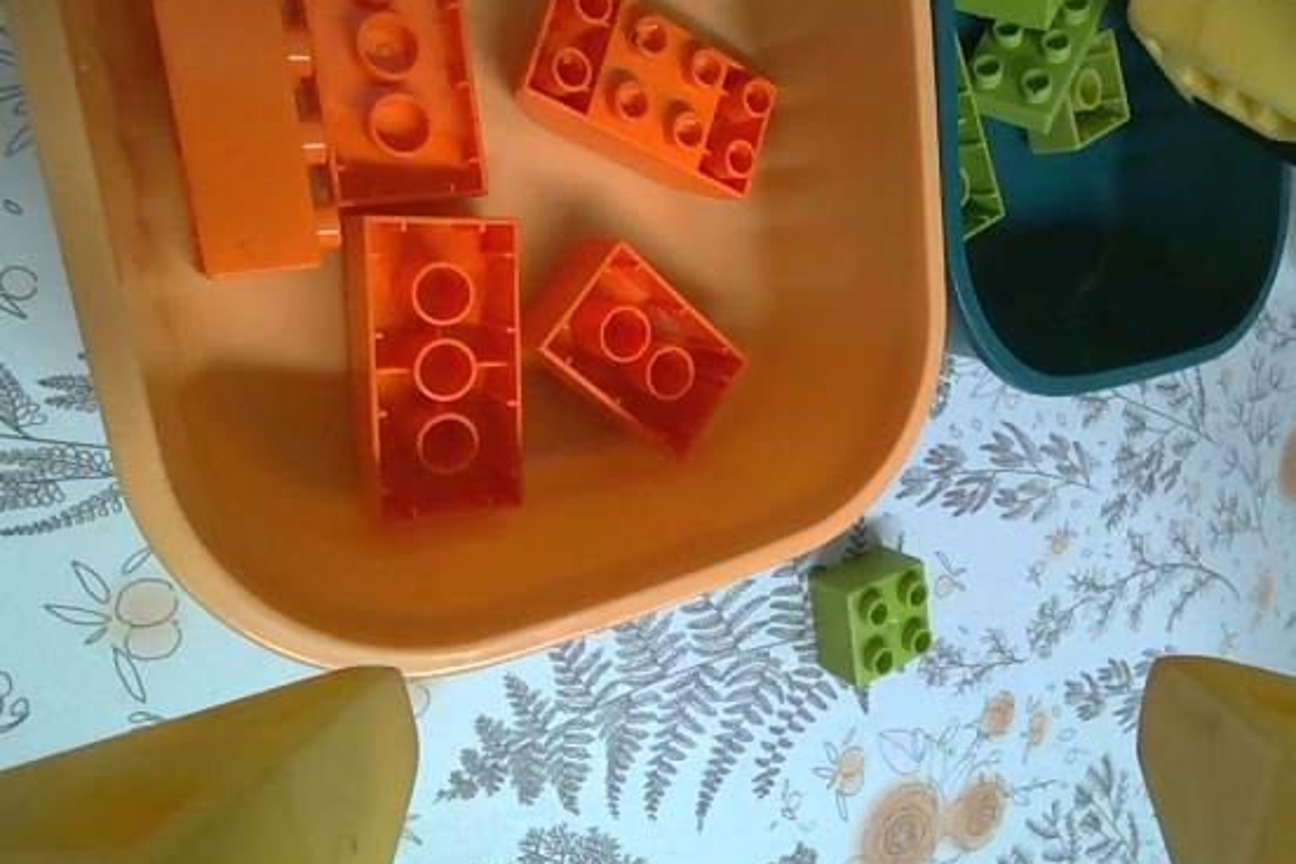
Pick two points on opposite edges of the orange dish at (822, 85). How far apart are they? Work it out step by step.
True size ≈ 16.3 cm
Opposite edges: (62, 239), (942, 239)
Apparent size = 942 − 62 = 880 px
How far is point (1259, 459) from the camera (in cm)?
44.2
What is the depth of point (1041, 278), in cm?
32.7
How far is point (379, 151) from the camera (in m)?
0.189
